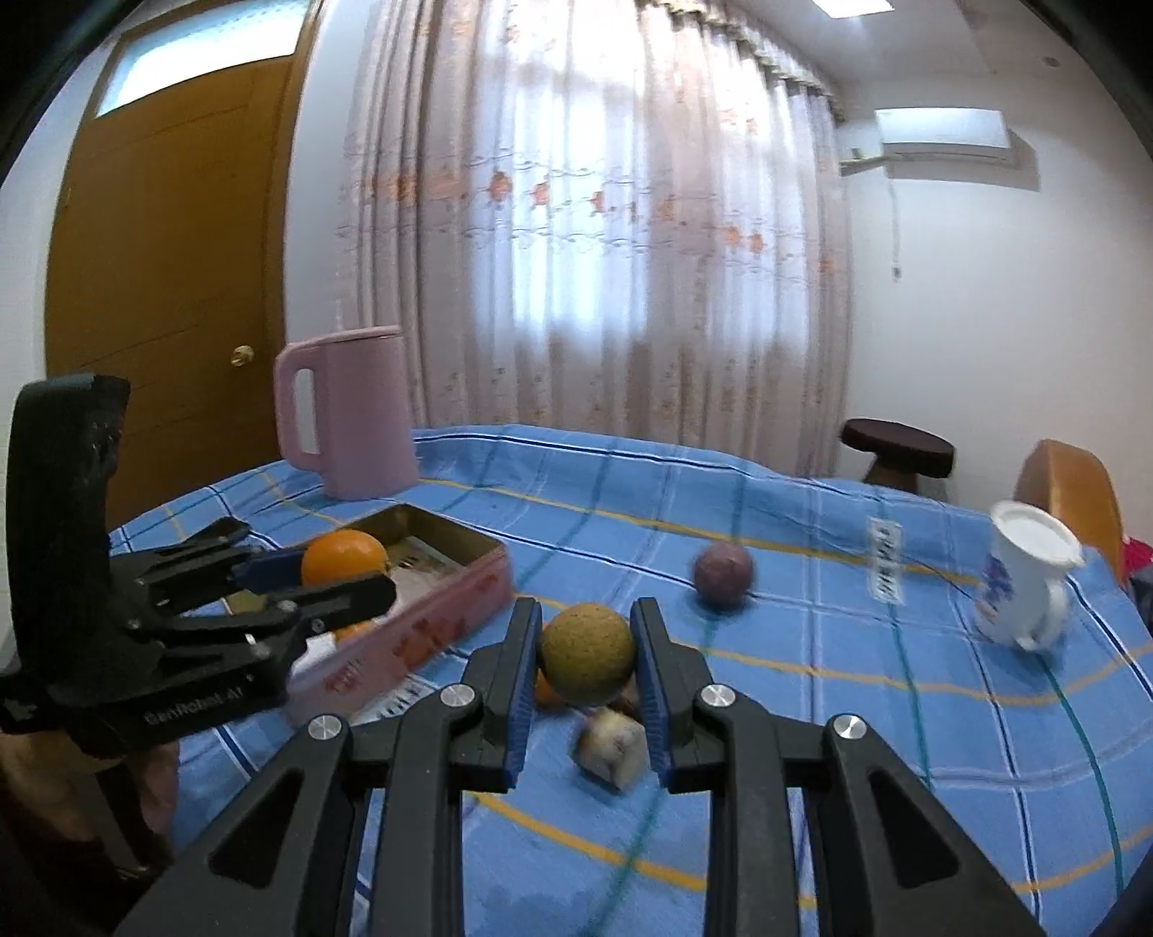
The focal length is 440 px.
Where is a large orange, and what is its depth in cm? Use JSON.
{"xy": [342, 554], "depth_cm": 15.8}
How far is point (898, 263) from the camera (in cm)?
169.2
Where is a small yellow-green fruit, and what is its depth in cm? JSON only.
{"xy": [586, 649], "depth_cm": 10.1}
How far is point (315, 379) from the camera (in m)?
0.472
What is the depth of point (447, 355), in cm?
111.2
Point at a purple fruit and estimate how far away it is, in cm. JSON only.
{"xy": [722, 571], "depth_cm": 30.7}
